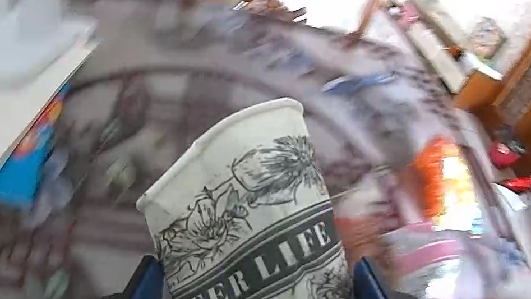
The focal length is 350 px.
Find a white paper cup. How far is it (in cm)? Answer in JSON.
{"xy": [256, 248], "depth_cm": 10.0}
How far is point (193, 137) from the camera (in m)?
0.353
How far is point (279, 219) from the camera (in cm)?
10.1
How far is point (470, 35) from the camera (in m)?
2.565
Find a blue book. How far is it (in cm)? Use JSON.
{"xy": [15, 180], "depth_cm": 24.3}
